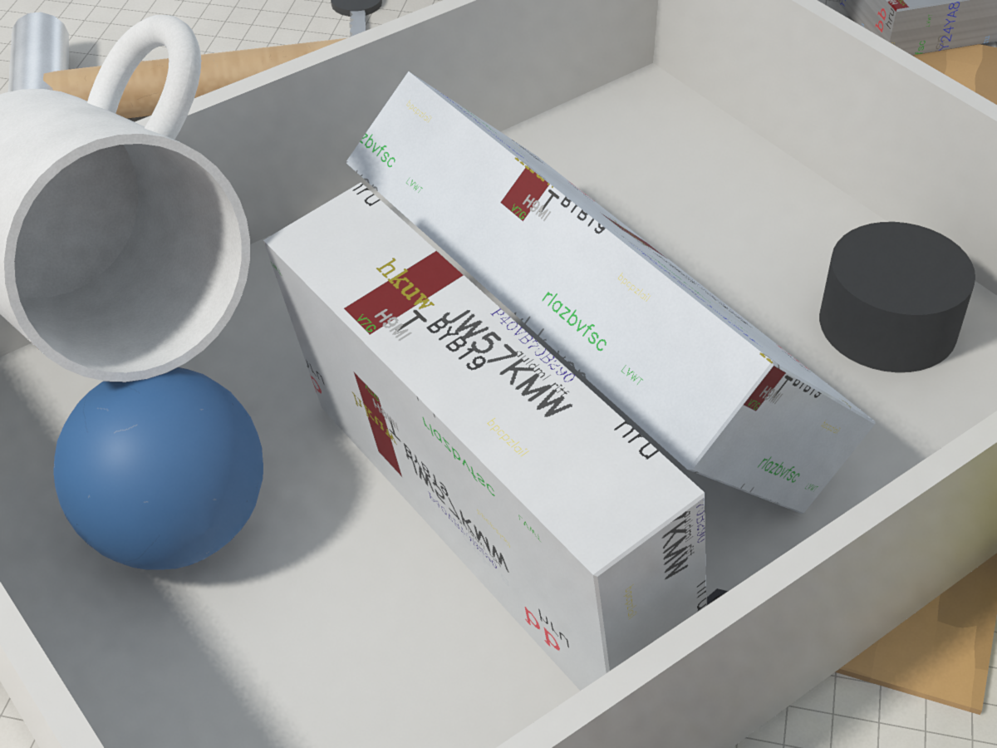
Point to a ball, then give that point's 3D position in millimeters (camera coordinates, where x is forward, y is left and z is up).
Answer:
[159, 469], at (441, 104, -29)

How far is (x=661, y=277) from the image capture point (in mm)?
448

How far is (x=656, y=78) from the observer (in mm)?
687

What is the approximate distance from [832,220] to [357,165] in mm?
210

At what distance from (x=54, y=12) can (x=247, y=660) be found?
0.421 m

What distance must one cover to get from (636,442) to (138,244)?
22.3 cm

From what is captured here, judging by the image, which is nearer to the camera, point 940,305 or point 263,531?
point 263,531

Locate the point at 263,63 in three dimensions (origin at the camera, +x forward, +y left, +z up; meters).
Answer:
(0.665, 0.108, 0.143)

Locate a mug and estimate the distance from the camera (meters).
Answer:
[117, 220], 0.532 meters

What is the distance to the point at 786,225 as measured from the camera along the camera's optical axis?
2.001ft

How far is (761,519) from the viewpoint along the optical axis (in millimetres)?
499

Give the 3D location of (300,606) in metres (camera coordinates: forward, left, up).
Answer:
(0.475, 0.065, -0.076)

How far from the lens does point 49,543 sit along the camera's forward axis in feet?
1.618

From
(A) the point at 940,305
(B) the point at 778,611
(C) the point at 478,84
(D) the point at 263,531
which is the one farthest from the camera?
(C) the point at 478,84

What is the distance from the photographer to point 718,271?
0.590m

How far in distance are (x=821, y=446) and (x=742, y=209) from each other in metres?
0.170

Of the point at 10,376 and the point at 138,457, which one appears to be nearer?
the point at 138,457

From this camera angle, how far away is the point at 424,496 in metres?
0.480

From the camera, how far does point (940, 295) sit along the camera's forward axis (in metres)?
0.534
